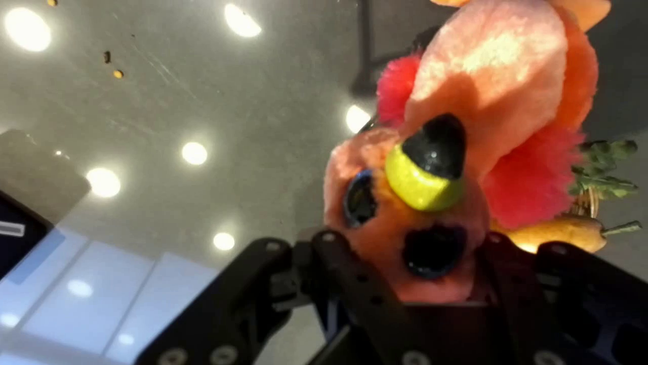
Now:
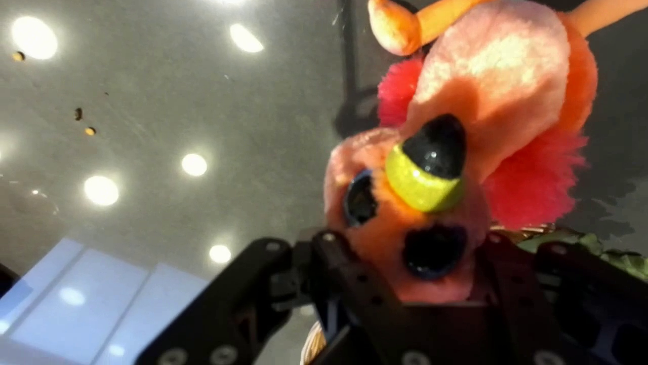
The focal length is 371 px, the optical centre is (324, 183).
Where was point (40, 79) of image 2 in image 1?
[71, 24]
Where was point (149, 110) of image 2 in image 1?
[172, 50]
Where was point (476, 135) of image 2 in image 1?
moved
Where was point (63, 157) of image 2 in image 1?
[93, 101]
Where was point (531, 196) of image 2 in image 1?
moved
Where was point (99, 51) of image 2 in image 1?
out of view
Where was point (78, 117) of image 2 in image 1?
[107, 60]
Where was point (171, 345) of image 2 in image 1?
on the gripper
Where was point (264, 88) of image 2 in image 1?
[278, 24]
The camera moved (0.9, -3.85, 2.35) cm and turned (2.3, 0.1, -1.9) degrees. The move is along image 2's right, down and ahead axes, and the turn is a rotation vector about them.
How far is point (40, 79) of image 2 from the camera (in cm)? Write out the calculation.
In image 1: (71, 24)
Lens distortion: small
With the camera's turn undone = (71, 24) rotated by (-2.3, -0.1, 1.9) degrees = (79, 33)
Shift in y = 33 - 79 = -46 px
Pixels from centre = 33 - 183 = -150 px
Depth = (focal length × move down - pixels from centre × move ahead) / shift = (371 × (-3.85) - (-150) × 2.35) / (-46) = (-1428.35 - (-352.5)) / (-46) = -1075.85 / (-46) = 23.4 cm
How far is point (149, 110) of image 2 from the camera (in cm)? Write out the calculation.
In image 1: (172, 50)
Lens distortion: small
With the camera's turn undone = (172, 50) rotated by (-2.3, -0.1, 1.9) degrees = (178, 62)
Shift in y = 62 - 110 = -48 px
Pixels from centre = 62 - 183 = -121 px
Depth = (focal length × move down - pixels from centre × move ahead) / shift = (371 × (-3.85) - (-121) × 2.35) / (-48) = (-1428.35 - (-284.35)) / (-48) = -1144 / (-48) = 23.8 cm
